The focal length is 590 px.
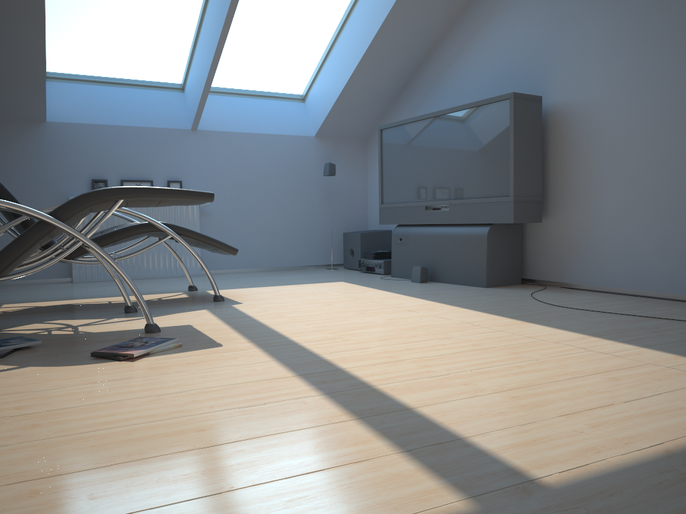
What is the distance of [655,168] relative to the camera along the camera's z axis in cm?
378

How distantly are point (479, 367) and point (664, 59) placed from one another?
2.74 meters

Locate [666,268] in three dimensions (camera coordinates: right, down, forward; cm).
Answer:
(204, 7, 374)

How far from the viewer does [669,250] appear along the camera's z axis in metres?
3.72

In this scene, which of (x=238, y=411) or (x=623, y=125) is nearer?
(x=238, y=411)

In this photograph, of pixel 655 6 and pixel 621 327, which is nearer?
pixel 621 327

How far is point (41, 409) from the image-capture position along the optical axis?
170cm

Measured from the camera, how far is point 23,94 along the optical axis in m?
5.12

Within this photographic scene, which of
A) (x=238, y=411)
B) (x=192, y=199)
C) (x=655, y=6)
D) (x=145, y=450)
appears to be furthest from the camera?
(x=655, y=6)

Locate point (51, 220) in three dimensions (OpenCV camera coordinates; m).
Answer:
(-1.31, -0.16, 2.67)

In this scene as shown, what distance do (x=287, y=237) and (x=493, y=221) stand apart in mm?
2747

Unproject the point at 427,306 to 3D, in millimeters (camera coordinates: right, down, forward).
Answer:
(515, 303, 3607)

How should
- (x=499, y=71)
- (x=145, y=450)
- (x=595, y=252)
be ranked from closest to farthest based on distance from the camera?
(x=145, y=450) → (x=595, y=252) → (x=499, y=71)

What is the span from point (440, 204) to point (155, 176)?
288 centimetres

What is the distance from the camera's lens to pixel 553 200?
4.54 meters

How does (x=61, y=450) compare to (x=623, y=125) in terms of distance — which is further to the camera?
(x=623, y=125)

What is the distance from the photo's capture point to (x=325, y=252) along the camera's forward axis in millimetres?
6845

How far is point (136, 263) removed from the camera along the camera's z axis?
5785 millimetres

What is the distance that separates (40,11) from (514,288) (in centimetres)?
410

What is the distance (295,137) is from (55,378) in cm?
492

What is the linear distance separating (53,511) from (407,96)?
225 inches

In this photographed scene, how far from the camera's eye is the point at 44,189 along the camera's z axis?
217 inches

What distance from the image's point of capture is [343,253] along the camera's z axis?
22.8 feet
